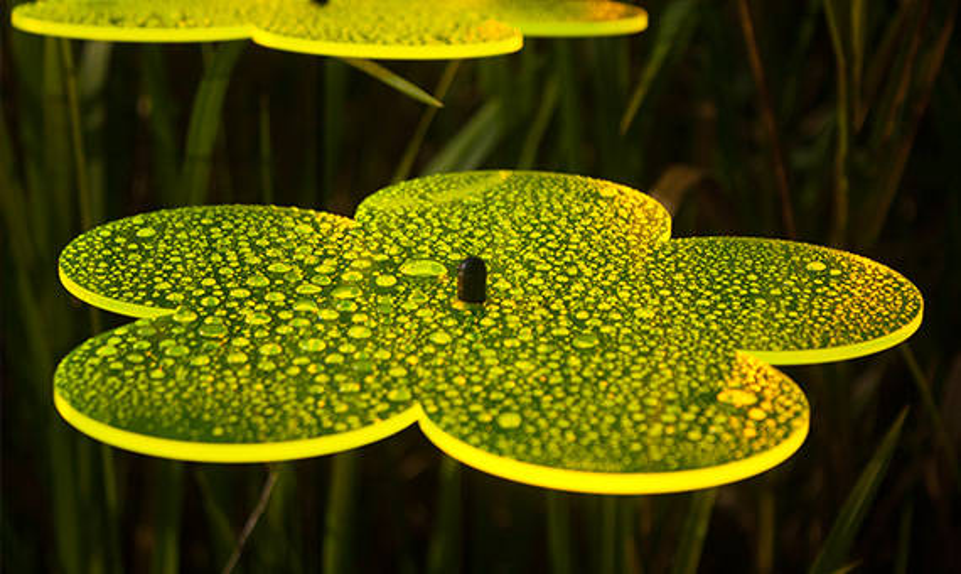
[request] How far are the spot at <410, 228> and the green lily pad shaped disc at <452, 368> from each other, in inches? Return JSON.
[reply] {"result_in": 3.0}
[request] How far are the spot at <439, 357> and the spot at <626, 222> from each other, in inches? Return JSON.
[reply] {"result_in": 3.6}
[request] Does the camera see the green lily pad shaped disc at <452, 368> at a greater distance than the spot at <410, 228>? Return JSON.
[reply] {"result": false}
[request] i need the depth for the spot at <439, 357>
Give it in inches. Return JSON.
[reply] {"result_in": 15.0}
[request] How much distance separates the camera from the spot at <626, 222>, in inches? Return JSON.
[reply] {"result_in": 17.8}
